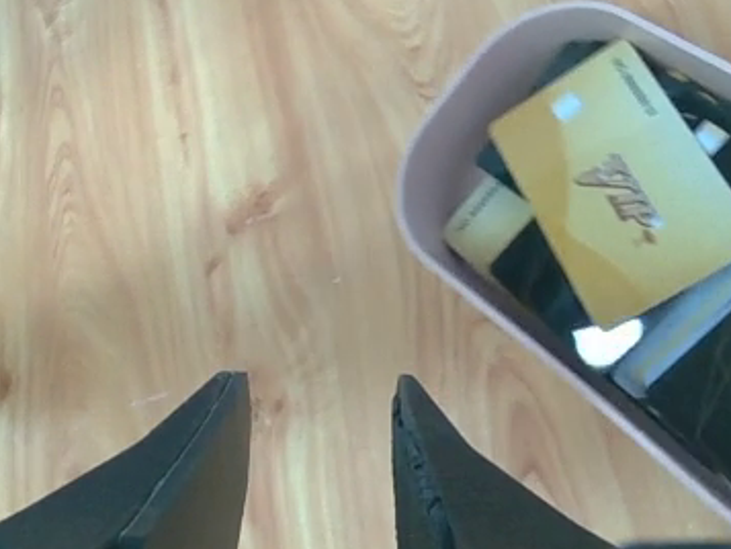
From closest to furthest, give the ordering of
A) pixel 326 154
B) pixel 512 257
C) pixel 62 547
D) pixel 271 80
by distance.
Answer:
pixel 62 547 → pixel 512 257 → pixel 326 154 → pixel 271 80

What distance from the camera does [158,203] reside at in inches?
16.93

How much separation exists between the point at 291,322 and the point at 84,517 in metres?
0.280

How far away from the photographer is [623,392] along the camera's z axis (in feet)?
0.851

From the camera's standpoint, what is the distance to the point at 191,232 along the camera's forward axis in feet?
1.350

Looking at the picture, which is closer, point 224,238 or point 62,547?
point 62,547

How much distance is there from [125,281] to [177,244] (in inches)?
1.34

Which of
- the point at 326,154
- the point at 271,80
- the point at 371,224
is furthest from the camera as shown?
the point at 271,80

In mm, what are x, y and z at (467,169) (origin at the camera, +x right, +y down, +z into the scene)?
(37, -38, 318)

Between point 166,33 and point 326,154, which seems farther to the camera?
point 166,33

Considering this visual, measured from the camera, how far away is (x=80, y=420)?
0.412m

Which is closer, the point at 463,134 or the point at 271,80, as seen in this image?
the point at 463,134

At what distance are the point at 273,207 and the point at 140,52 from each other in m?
0.148

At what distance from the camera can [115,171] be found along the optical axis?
45.4 cm

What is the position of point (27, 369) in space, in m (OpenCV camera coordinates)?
(-0.172, 0.048, 0.443)

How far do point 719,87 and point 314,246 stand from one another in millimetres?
170

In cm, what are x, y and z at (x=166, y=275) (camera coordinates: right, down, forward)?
(-9.3, 0.0, 41.2)

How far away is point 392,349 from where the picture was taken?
33.6 cm

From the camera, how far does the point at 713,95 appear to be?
0.275 meters

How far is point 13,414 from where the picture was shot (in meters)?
0.439

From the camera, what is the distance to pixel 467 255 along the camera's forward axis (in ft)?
1.018

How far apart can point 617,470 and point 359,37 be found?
0.715 ft

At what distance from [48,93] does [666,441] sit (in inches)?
15.94
